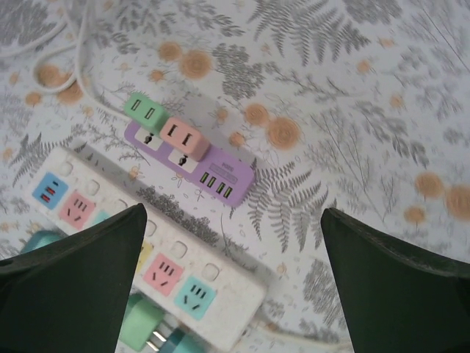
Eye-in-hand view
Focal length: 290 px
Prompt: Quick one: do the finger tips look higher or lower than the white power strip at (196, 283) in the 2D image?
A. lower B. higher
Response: B. higher

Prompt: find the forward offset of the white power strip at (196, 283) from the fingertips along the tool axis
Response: 1.1 in

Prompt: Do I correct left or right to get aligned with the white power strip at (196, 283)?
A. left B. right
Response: A. left

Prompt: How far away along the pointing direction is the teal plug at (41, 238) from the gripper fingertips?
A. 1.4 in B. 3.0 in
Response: B. 3.0 in

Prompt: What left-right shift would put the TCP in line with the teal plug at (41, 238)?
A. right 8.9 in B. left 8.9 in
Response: B. left 8.9 in

